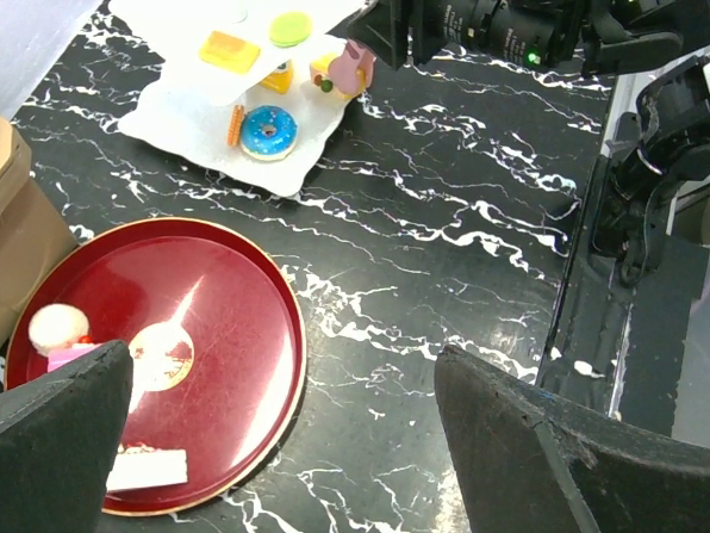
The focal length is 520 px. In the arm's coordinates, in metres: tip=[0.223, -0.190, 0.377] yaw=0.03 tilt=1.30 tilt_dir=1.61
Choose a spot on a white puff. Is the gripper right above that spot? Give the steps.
White puff: at (58, 324)
Where the gripper would land: (302, 470)
Offset right in the picture ≈ -0.244 m
Offset up in the picture ≈ 0.137 m
Picture right, in the arm's axes = (cos(yaw), sin(yaw)) = (cos(0.03), sin(0.03)) = (1.000, 0.030)
Picture up, in the arm's axes = (-sin(yaw), cos(yaw)) = (-0.030, 1.000)
Move = offset right · picture right + offset up · picture up = -0.244 · (1.000, 0.030) + 0.137 · (-0.030, 1.000) = (-0.248, 0.130) m
Target = tip + move = (0.223, -0.190) + (-0.248, 0.130) = (-0.025, -0.060) m
Length of the move = √((-0.248)² + 0.130²) = 0.280 m
Lined up (within 0.02 m)? 0.280 ≥ 0.02, so no
